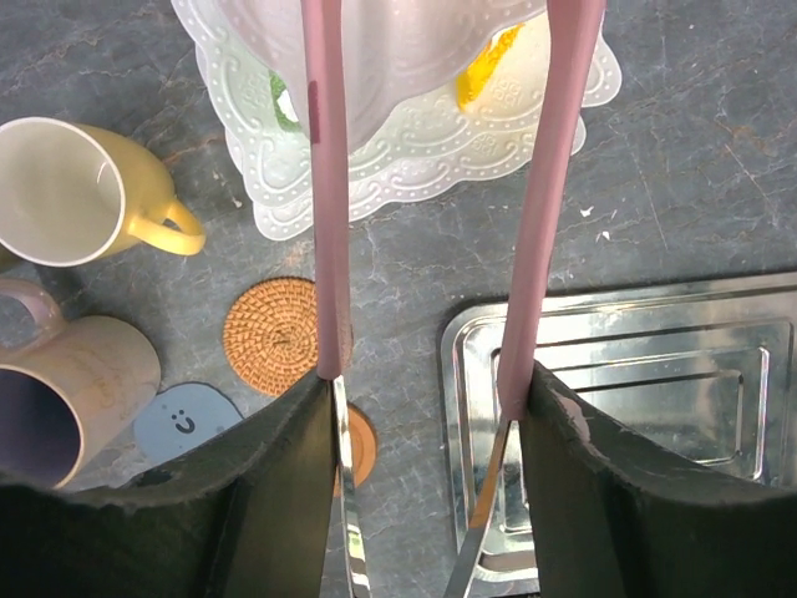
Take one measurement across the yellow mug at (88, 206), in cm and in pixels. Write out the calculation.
Actual span ~ 7.6 cm
Edge pixels: (88, 126), (88, 261)
Span in pixels = 261 - 126 = 135 px
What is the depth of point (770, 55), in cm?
41.0
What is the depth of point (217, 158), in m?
0.393
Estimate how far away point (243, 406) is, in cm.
43.8
